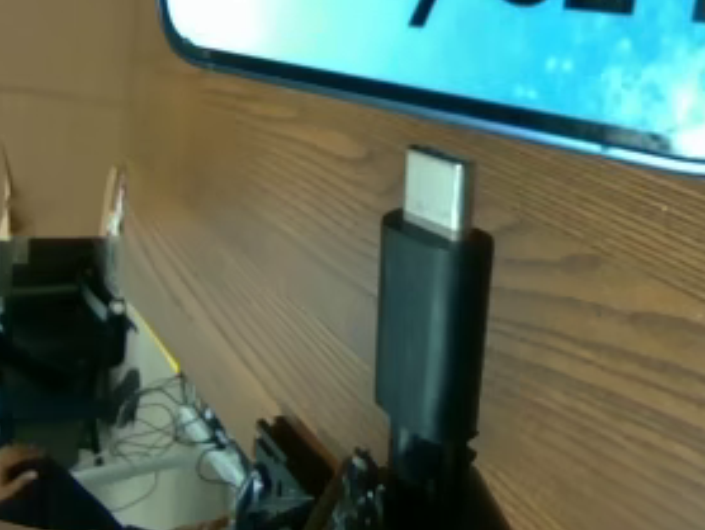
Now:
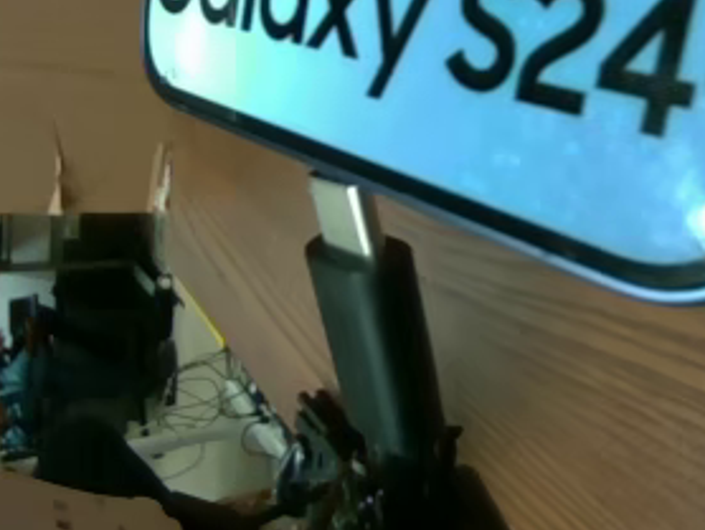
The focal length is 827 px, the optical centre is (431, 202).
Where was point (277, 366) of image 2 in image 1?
[233, 391]
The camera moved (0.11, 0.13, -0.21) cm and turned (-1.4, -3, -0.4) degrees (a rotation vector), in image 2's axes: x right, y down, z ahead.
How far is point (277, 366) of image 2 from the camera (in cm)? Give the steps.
Match in image 1: (233, 391)
Lens distortion: small
With the camera's turn undone = (233, 391) rotated by (1.4, 3, 0.4) degrees = (278, 367)
Disparity in x = 278 − 277 = 1 px, too small to triangulate
Depth ≈ 64.5 cm
